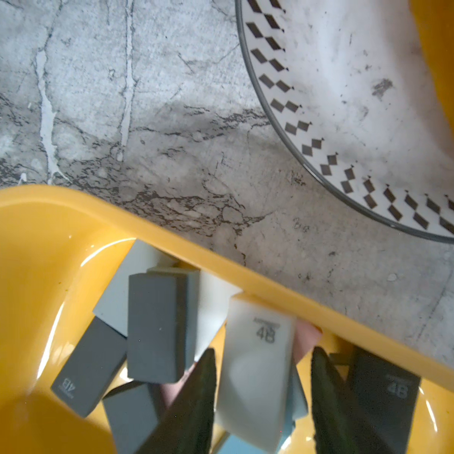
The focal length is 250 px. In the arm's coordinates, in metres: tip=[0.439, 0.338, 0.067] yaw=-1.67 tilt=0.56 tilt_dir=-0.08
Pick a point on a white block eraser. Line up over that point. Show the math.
White block eraser: at (257, 385)
Where the gripper would land: (266, 365)
Error right in the picture ≈ -0.003 m
Error up in the picture ≈ -0.006 m
Picture right, in the arm's axes = (cos(yaw), sin(yaw)) = (cos(-1.67), sin(-1.67)) = (-0.099, -0.995)
Picture up, in the arm's axes = (-sin(yaw), cos(yaw)) = (0.995, -0.099)
Move = error right × picture right + error up × picture up = -0.003 × (-0.099, -0.995) + (-0.006) × (0.995, -0.099) = (-0.006, 0.004) m
New position = tip + move = (0.439, 0.338) + (-0.006, 0.004) = (0.433, 0.342) m
Distance to move = √((-0.006)² + 0.004²) = 0.007 m
Lined up to begin with (within 0.02 m)? 0.007 < 0.02, so yes
